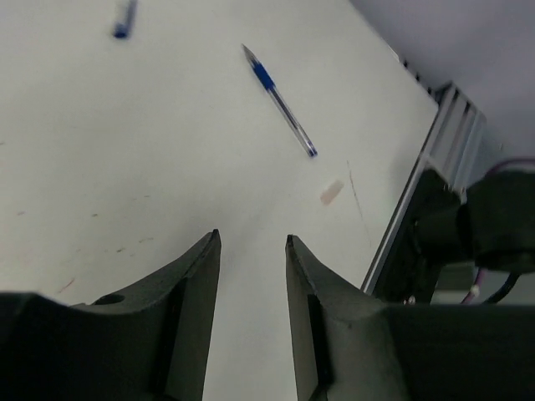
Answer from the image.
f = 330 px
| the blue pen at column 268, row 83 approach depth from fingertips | 0.233 metres |
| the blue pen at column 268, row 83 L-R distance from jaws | 0.005 metres right |
